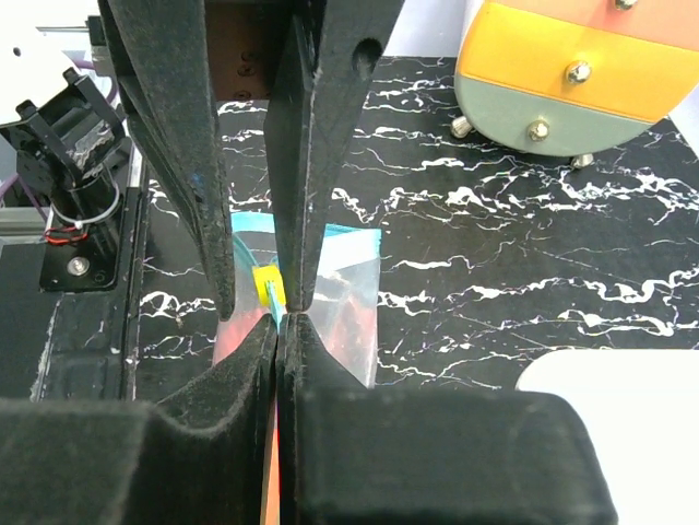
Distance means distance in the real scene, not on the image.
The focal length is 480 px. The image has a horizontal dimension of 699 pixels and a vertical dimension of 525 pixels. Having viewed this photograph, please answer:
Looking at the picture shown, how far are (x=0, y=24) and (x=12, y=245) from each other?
21.2 cm

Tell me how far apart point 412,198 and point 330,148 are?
0.427m

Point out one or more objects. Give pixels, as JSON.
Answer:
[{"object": "zipper", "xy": [271, 291]}]

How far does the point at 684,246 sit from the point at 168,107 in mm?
630

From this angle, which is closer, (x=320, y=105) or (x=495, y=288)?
(x=320, y=105)

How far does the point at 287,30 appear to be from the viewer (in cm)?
13.8

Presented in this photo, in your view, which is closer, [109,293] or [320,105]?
[320,105]

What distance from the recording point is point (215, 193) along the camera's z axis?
12.4 centimetres

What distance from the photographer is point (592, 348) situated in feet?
1.582

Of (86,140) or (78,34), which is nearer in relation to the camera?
(86,140)

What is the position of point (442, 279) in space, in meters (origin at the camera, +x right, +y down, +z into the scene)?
(0.094, 0.017, 0.496)

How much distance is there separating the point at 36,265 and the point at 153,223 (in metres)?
0.117

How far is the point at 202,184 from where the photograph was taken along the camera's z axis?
0.121m

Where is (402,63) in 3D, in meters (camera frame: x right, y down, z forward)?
(0.073, -0.279, 0.677)

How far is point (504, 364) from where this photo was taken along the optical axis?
1.498 ft

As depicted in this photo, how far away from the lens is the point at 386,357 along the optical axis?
0.441m

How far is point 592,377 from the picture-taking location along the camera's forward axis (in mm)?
300

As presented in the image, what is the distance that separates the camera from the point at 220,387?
0.274 feet
